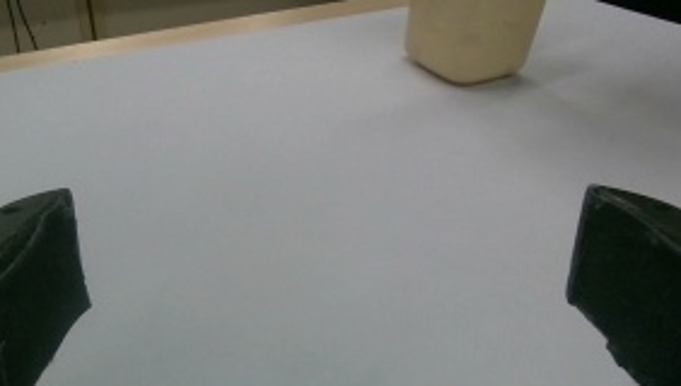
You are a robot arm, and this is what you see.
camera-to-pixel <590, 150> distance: 36 centimetres.
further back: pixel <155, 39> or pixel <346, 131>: Pixel <155, 39>.
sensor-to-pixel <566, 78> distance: 46 centimetres.
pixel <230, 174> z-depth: 30 centimetres.
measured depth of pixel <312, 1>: 183 centimetres.
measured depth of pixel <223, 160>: 31 centimetres.
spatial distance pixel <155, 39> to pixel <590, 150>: 40 centimetres.
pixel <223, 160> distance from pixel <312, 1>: 166 centimetres.
